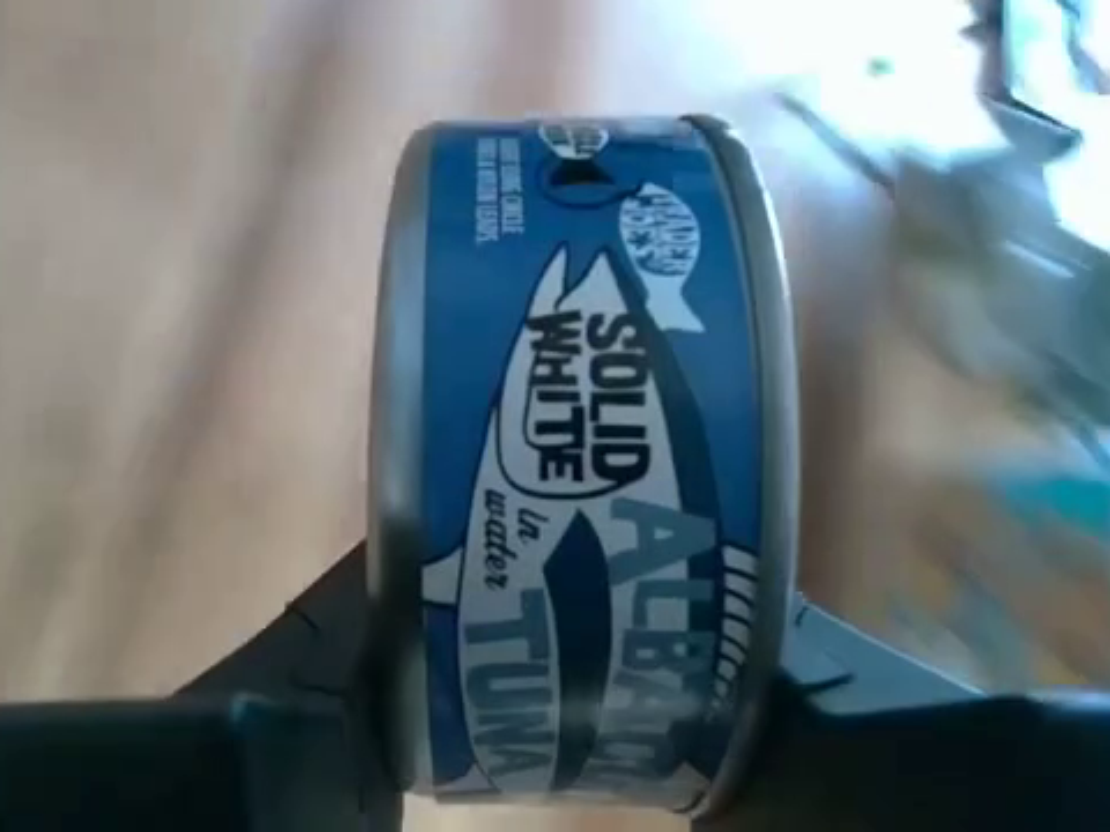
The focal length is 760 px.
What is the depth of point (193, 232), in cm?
15.1
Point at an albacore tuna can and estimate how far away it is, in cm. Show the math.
Position in the image: (581, 458)
Opposite edges: (371, 465), (796, 465)
Apparent size = 796 − 371 = 425 px
True size ≈ 3.6 cm
Distance = focal length × true size ÷ apparent size = 760 × 3.6 ÷ 425 = 6.4 cm
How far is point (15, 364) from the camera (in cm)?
13.0
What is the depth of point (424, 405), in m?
0.064
